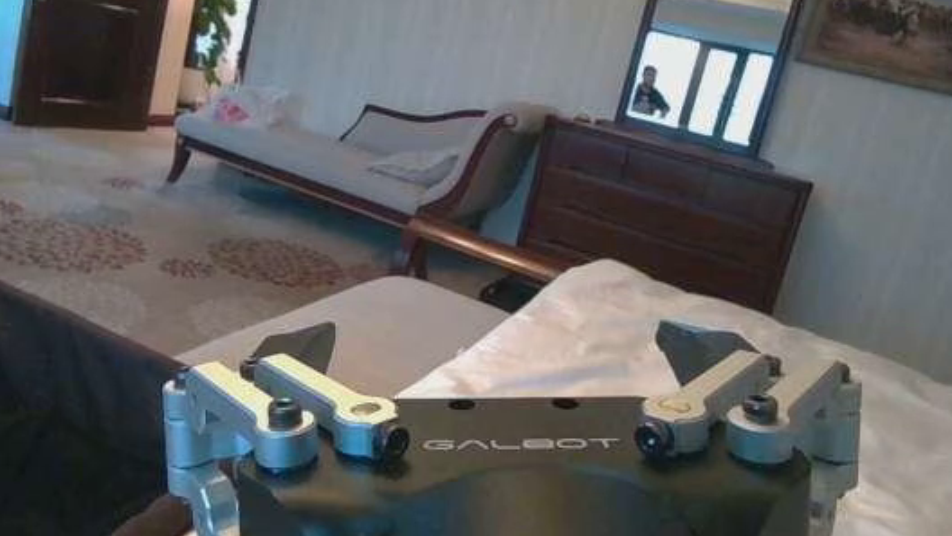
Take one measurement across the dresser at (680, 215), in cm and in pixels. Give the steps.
Actual size ~ 150.1 cm
Edge pixels: (533, 177), (792, 244)
Apparent size = sqrt((792 - 533)**2 + (244 - 177)**2) = 268 px
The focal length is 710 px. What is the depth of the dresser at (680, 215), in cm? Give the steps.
Depth = focal length * actual size / apparent size = 710 * 150.1 / 268 = 397.7 cm
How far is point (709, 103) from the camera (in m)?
4.565
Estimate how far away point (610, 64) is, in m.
4.773
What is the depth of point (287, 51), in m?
5.578
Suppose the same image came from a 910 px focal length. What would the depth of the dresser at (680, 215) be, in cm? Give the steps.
Depth = focal length * actual size / apparent size = 910 * 150.1 / 268 = 509.7 cm
